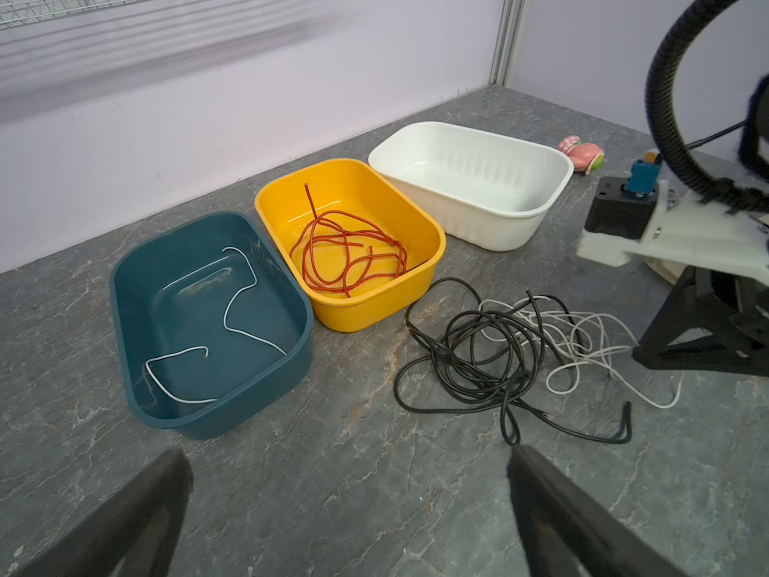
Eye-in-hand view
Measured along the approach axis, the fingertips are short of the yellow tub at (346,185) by 43.7 centimeters.
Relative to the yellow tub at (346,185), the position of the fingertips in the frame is lower.
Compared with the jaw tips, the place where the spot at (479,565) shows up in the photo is lower.
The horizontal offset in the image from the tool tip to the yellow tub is 1.4 centimeters to the right.
